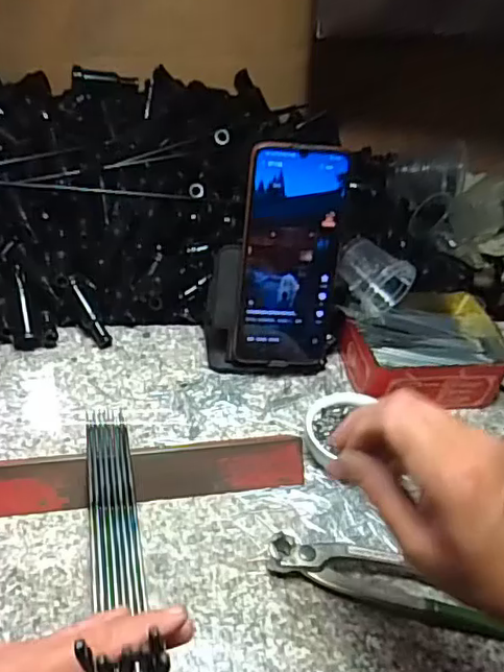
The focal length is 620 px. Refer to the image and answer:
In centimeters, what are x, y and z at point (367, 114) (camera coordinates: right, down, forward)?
(13.8, -26.6, 85.0)

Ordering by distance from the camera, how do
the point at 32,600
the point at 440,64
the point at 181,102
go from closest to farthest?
the point at 32,600 < the point at 181,102 < the point at 440,64

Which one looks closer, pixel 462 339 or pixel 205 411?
pixel 205 411

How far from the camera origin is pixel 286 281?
528mm

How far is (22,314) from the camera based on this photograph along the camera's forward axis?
54.0 centimetres

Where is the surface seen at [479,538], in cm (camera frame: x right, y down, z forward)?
(9.5, 8.6, 26.3)

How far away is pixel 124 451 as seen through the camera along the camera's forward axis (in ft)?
1.401

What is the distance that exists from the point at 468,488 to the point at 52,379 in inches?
14.43

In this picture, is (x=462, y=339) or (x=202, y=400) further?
(x=462, y=339)

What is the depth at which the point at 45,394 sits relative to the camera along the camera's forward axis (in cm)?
50.5

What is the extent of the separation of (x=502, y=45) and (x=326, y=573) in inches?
24.66

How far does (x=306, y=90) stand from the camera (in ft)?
2.437

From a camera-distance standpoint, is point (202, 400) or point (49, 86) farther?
point (49, 86)

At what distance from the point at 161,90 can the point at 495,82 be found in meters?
0.376

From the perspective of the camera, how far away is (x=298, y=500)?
0.454m

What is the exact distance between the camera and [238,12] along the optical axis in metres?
0.684

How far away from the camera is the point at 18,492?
0.414 meters

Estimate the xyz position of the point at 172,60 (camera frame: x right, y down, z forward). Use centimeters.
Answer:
(-8.5, -27.8, 69.7)

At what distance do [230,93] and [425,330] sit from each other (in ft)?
1.077

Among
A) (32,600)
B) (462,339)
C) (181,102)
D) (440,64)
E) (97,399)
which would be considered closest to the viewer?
(32,600)

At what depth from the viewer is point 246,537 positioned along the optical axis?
0.422 meters

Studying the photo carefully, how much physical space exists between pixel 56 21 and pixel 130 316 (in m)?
0.311

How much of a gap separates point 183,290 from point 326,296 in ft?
0.449
